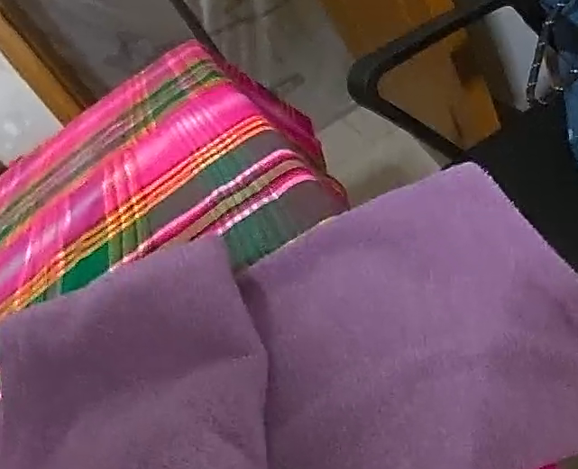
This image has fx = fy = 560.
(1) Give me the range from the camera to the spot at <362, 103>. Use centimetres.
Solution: 70.0 cm from the camera.
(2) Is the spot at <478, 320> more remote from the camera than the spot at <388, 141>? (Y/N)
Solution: N
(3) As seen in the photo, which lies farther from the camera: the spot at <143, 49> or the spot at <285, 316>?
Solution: Farther: the spot at <143, 49>
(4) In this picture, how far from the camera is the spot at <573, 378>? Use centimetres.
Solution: The spot at <573, 378> sits about 12.7 cm away.
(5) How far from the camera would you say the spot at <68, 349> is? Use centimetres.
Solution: 15.7 cm from the camera.
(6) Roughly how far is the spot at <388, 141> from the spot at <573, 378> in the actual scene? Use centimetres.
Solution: It's about 158.1 cm.
